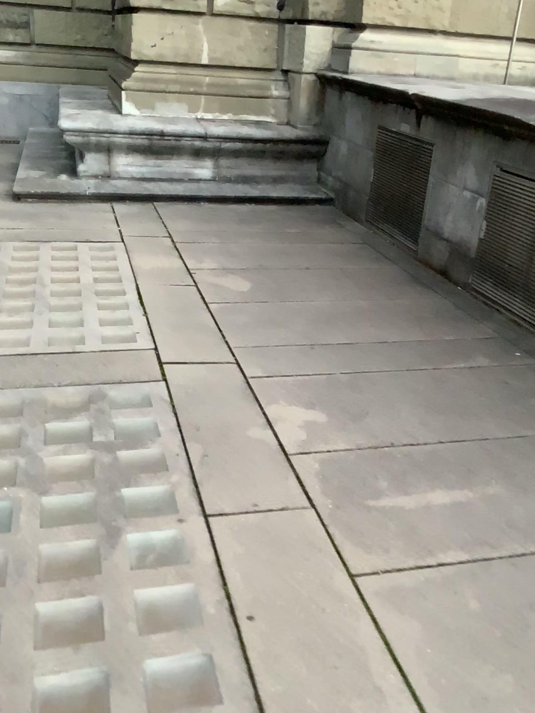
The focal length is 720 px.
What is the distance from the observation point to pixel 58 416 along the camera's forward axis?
307cm

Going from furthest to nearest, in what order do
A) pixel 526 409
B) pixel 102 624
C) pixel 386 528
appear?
pixel 526 409, pixel 386 528, pixel 102 624

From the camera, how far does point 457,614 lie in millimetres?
2110

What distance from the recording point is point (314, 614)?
81.8 inches

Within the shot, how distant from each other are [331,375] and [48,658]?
6.89 ft

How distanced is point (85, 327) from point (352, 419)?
1.65 m

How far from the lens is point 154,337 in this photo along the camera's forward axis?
394cm

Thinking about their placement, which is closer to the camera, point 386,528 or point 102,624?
point 102,624

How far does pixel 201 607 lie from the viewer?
2083 millimetres

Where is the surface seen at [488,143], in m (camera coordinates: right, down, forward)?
(1.46, -1.41, 4.77)

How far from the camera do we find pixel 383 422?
126 inches

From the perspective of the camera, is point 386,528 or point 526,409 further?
point 526,409

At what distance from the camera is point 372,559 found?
233 centimetres

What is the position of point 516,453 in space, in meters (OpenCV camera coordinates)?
(1.05, 0.41, 3.02)

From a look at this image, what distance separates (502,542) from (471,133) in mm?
3347

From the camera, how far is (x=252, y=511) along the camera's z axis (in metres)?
2.53

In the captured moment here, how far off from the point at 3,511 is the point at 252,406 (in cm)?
121

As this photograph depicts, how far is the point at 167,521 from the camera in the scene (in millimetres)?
2444

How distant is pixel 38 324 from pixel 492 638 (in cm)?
292

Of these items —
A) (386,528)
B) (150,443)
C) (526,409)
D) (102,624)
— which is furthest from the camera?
(526,409)

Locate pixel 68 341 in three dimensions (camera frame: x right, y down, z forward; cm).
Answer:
(-104, -8, 382)

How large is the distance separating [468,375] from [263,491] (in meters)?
1.59
